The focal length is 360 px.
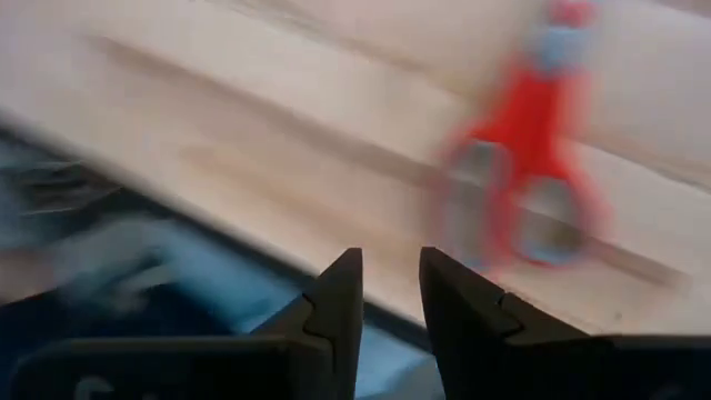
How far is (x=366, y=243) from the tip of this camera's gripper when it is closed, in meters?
0.094

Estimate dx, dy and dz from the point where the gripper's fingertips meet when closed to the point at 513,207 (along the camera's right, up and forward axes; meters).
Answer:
(0.059, 0.015, 0.057)

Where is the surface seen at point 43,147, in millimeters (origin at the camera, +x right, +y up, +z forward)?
(-241, 40, 269)

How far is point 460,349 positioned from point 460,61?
11.7cm

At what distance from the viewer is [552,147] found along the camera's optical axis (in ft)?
0.494

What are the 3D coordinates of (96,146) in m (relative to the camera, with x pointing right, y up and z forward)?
(-0.186, 0.038, 0.248)

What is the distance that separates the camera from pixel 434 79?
15.6 cm

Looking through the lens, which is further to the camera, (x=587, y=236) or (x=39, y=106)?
(x=39, y=106)

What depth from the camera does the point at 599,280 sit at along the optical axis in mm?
167

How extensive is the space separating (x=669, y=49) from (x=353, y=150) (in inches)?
5.07

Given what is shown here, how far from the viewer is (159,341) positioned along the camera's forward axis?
0.113 ft

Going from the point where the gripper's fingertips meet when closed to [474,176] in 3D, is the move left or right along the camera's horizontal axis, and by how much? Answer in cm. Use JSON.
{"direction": "right", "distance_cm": 4.1}

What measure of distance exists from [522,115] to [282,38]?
0.376 ft

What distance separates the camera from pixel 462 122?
0.159 metres

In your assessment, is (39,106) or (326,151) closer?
(326,151)

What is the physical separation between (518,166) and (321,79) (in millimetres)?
99

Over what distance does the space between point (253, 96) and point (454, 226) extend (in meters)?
0.123

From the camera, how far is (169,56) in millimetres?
196

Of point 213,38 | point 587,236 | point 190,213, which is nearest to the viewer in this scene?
point 587,236

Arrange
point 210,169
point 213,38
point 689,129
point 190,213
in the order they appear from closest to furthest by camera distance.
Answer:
point 689,129
point 213,38
point 210,169
point 190,213

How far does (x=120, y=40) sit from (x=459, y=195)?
0.680 ft

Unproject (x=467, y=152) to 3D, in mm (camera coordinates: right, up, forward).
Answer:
(47, 22, 164)

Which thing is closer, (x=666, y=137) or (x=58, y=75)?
(x=666, y=137)

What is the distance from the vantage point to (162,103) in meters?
0.212

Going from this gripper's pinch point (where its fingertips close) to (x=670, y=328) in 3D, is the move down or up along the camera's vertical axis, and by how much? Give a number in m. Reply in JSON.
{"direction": "down", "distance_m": 0.041}

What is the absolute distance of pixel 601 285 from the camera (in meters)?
0.167

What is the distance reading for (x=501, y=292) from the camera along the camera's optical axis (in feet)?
0.247
